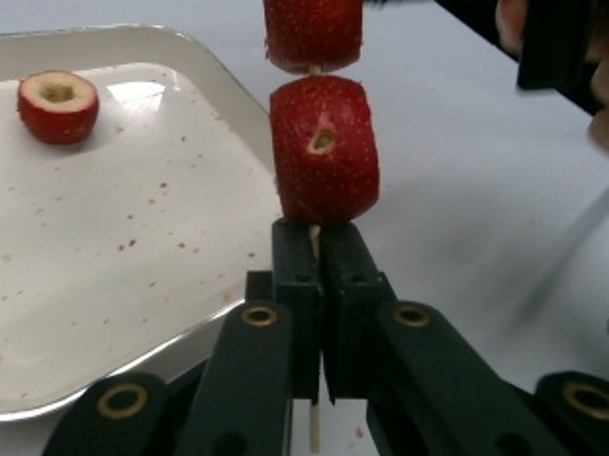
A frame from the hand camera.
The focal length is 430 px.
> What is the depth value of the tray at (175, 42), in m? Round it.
0.21 meters
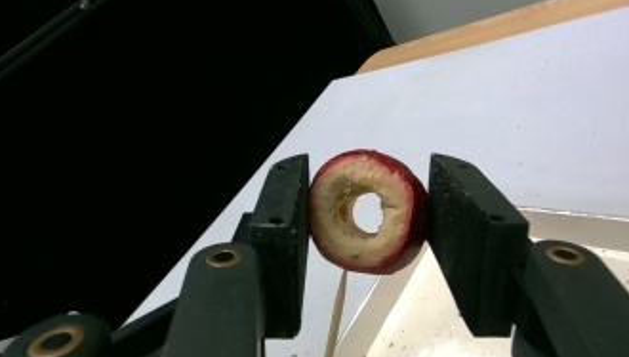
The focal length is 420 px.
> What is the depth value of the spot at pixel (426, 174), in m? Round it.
0.34 meters
